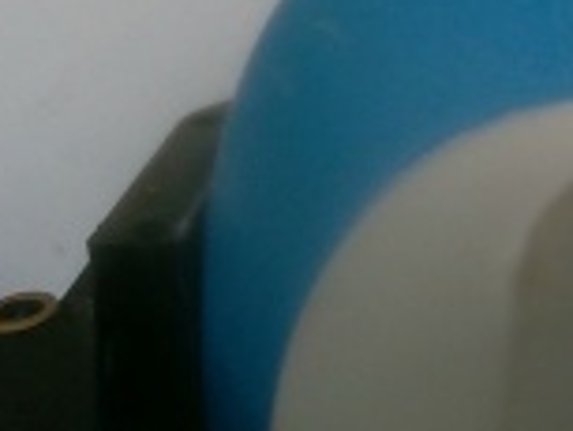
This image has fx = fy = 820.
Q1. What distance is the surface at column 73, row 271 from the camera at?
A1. 38.4 centimeters

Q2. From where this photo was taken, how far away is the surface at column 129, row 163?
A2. 37.6 centimeters

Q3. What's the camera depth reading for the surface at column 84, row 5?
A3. 37.1 centimeters

